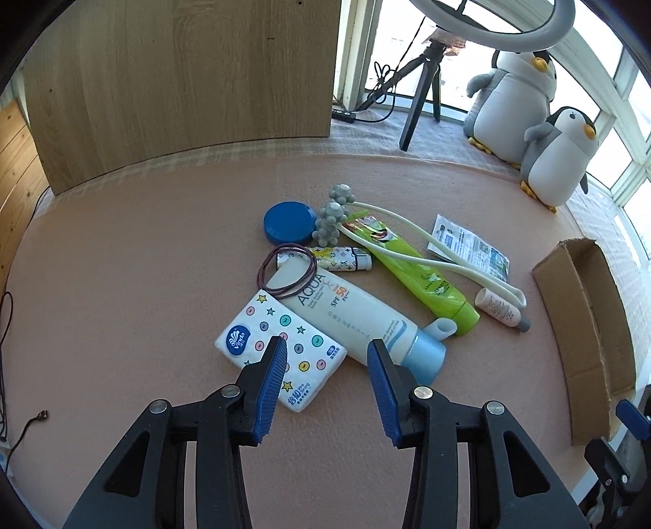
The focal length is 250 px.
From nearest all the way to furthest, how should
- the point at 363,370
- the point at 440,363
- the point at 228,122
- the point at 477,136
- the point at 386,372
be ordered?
the point at 386,372 < the point at 440,363 < the point at 363,370 < the point at 228,122 < the point at 477,136

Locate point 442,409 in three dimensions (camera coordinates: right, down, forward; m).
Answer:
(0.036, 0.041, 0.065)

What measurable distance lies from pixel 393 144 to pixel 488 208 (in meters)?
0.17

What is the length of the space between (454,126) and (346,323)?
50.4cm

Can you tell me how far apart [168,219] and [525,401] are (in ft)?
1.39

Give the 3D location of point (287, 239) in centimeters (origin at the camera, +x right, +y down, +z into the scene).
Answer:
(-3.5, -3.3, 21.5)

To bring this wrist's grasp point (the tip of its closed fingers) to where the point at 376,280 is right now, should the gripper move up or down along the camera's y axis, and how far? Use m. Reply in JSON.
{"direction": "up", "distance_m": 0.032}

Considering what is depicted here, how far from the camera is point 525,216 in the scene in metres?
0.30

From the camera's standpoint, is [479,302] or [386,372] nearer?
[386,372]

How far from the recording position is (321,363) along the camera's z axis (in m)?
0.15

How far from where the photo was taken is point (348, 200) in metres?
0.21

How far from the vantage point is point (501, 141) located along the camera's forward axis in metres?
0.34

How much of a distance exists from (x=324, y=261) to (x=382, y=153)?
0.690 ft

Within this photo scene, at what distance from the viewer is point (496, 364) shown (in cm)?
18.8

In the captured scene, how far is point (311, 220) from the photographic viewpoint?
0.23m

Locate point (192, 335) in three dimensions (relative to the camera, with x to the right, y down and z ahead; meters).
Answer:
(-0.109, 0.047, 0.179)

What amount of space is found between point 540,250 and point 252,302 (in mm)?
384

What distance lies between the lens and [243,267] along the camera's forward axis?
212mm

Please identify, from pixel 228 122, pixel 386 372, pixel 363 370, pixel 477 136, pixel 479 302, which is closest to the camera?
pixel 386 372

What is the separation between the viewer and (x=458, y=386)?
177 millimetres

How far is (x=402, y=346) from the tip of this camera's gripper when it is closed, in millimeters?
62

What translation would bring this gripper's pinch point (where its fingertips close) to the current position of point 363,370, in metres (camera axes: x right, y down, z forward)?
(0.028, 0.036, 0.049)

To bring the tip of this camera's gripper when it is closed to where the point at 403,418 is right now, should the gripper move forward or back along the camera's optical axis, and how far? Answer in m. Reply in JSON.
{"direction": "back", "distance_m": 0.064}

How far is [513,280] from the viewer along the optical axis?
0.773 feet

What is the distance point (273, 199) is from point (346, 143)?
153mm

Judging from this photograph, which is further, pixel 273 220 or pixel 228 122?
pixel 228 122

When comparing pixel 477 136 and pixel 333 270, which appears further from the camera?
pixel 477 136
